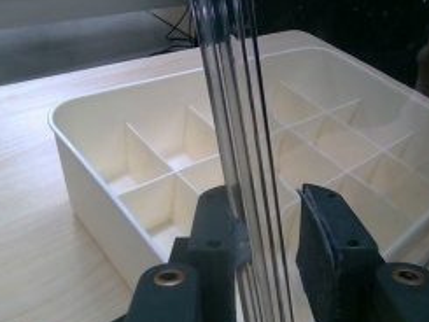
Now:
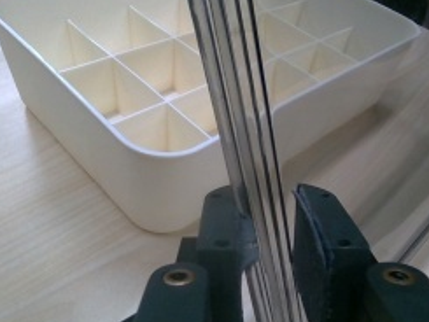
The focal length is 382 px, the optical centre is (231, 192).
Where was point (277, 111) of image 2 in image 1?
hidden
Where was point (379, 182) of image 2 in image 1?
out of view
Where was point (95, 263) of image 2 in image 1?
out of view
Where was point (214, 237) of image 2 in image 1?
on the gripper
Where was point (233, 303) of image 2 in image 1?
on the gripper
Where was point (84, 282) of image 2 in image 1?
out of view
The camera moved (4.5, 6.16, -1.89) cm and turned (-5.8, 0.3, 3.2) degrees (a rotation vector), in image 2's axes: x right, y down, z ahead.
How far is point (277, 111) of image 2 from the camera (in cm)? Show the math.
Same point in image 1: hidden, so can't triangulate
Depth by eye ≈ 22.1 cm
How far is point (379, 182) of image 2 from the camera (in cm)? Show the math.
Same point in image 1: out of view, so can't triangulate
Depth by eye ≈ 30.9 cm
